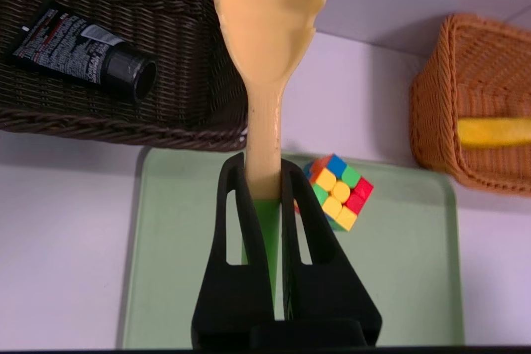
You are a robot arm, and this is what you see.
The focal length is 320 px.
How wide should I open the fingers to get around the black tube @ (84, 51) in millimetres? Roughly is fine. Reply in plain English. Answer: About 57 mm across.
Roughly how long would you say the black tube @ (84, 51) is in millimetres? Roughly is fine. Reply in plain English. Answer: I make the black tube @ (84, 51) about 136 mm.
